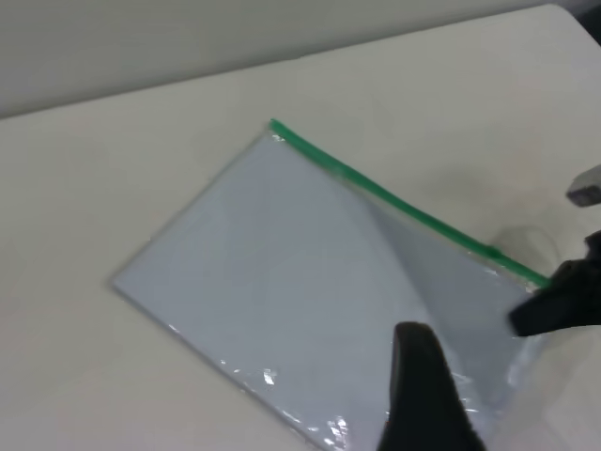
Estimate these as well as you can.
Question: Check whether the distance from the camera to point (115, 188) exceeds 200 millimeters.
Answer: Yes.

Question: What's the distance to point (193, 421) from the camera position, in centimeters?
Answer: Roughly 41.9 centimeters.

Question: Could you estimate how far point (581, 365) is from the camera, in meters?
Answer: Roughly 0.489 meters.

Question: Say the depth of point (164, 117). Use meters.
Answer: Roughly 0.530 meters.

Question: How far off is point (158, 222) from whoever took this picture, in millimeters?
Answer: Roughly 477 millimeters.

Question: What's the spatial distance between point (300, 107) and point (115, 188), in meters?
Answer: Roughly 0.197 meters.

